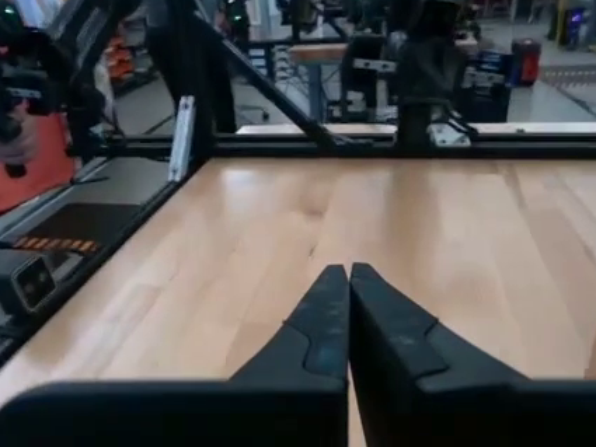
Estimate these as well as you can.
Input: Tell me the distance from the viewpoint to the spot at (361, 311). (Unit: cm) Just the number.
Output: 8.4
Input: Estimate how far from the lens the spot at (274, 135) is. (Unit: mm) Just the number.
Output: 856
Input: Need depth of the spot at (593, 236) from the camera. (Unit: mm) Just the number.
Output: 504
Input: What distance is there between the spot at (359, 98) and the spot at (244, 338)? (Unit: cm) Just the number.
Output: 29.5
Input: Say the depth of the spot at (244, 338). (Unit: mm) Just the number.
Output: 400
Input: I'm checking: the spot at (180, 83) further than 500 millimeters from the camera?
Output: yes
